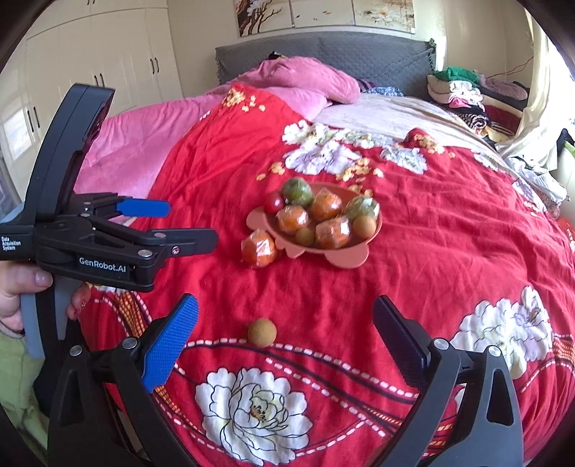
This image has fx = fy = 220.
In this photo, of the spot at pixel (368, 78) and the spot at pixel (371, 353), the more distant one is the spot at pixel (368, 78).
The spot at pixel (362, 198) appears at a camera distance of 244mm.
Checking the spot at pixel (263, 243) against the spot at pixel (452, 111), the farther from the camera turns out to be the spot at pixel (452, 111).
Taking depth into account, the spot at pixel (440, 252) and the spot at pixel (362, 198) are 115mm apart.
